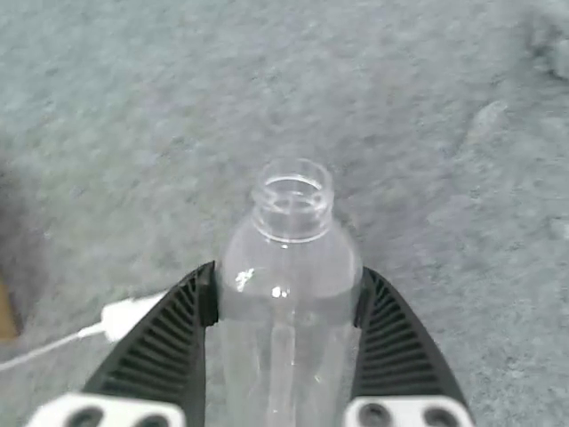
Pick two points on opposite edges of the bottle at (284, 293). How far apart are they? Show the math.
Physical span: about 4.3 cm
Edges: (220, 293), (358, 293)
Span in the image = 358 - 220 = 138 px
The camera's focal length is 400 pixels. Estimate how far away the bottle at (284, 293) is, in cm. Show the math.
Distance = focal length * physical span / span in the image = 400 * 4.3 / 138 = 12.5 cm
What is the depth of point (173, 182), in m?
0.30
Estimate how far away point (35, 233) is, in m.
0.29
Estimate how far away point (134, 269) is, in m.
0.28
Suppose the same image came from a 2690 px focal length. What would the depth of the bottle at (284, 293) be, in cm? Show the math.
Distance = focal length * physical span / span in the image = 2690 * 4.3 / 138 = 83.8 cm
